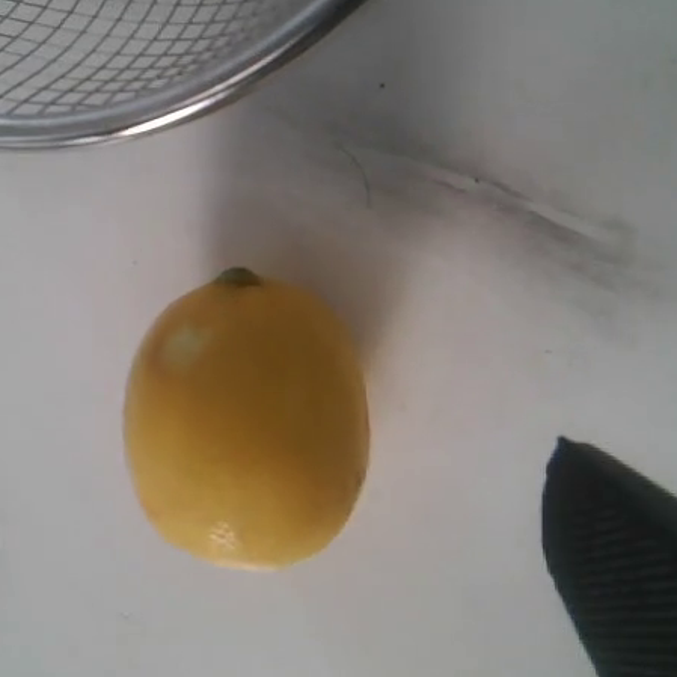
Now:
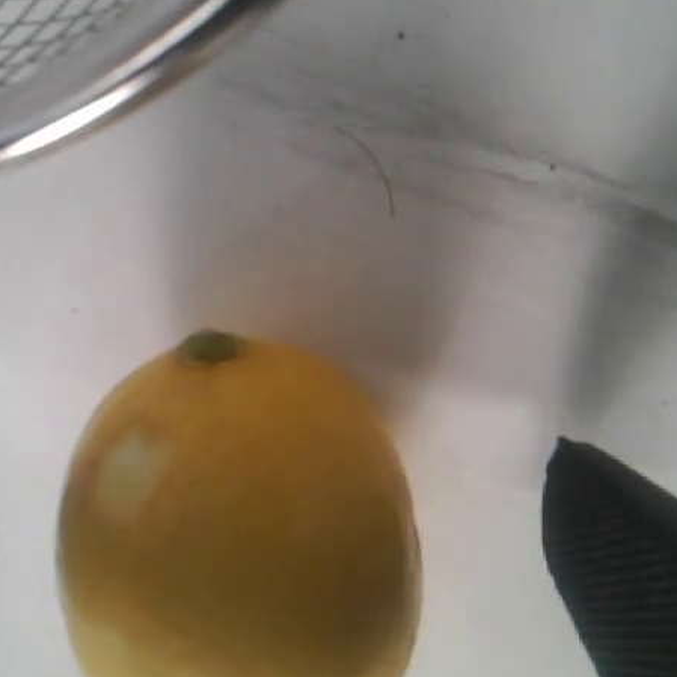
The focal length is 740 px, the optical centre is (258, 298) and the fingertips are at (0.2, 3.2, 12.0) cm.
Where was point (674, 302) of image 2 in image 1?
[554, 279]
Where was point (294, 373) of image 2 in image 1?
[294, 298]
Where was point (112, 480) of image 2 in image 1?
[172, 349]
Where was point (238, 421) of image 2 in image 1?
[256, 320]
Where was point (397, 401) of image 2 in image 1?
[363, 339]
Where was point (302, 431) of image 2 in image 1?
[296, 331]
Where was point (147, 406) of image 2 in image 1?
[195, 310]
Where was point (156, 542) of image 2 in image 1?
[199, 388]
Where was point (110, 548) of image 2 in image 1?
[168, 393]
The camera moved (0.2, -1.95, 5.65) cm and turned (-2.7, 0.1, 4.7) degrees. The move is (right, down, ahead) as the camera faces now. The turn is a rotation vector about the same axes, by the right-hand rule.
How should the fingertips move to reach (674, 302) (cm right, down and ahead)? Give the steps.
Match in image 1: (554, 279)
Lens distortion: small
Without the rotation = (554, 279) rotated by (2.7, -0.1, -4.7) degrees = (549, 220)
Shift in x = 549 - 674 = -125 px
Pixels from centre = 549 - 258 = 291 px
Depth = (focal length * move right - pixels from centre * move ahead) / shift = (740 * 0.2 - 291 * 5.65) / (-125) = (148 - 1644.15) / (-125) = -1496.15 / (-125) = 12.0 cm
Right of the camera = (x - centre x) * depth / focal length = (674 - 258) * 12.0 / 740 = 6.7 cm
Down from the camera = (y - centre y) * depth / focal length = (302 - 298) * 12.0 / 740 = 0.1 cm
Offset = (right, down, depth) - fingertips = (6.7, 0.1, 12.0) - (0.2, 3.2, 12.0) = (6.5, -3.1, 0.0) cm
Is that point where the fingertips would close? no
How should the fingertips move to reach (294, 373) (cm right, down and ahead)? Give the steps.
Match in image 1: (294, 298)
Lens distortion: small
Without the rotation = (294, 298) rotated by (2.7, -0.1, -4.7) degrees = (291, 260)
Shift in y = 260 - 373 = -113 px
Pixels from centre = 260 - 298 = -38 px
Depth = (focal length * move down - pixels from centre * move ahead) / shift = (740 * (-1.95) - (-38) * 5.65) / (-113) = (-1443 - (-214.7)) / (-113) = -1228.3 / (-113) = 10.9 cm
Right of the camera = (x - centre x) * depth / focal length = (294 - 258) * 10.9 / 740 = 0.5 cm
Down from the camera = (y - centre y) * depth / focal length = (373 - 298) * 10.9 / 740 = 1.1 cm
Offset = (right, down, depth) - fingertips = (0.5, 1.1, 10.9) - (0.2, 3.2, 12.0) = (0.3, -2.1, -1.1) cm
Is that point where the fingertips would close? no
